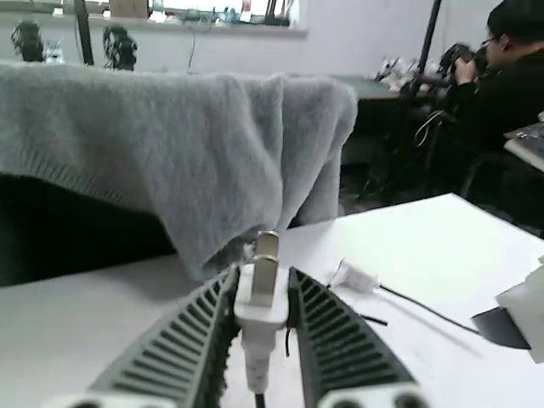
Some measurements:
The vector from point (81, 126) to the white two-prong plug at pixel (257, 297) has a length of 30.7 centimeters.
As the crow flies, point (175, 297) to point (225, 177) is 14.9 centimeters.
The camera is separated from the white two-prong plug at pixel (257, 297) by 11.5 centimeters.
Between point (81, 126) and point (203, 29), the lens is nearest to point (81, 126).
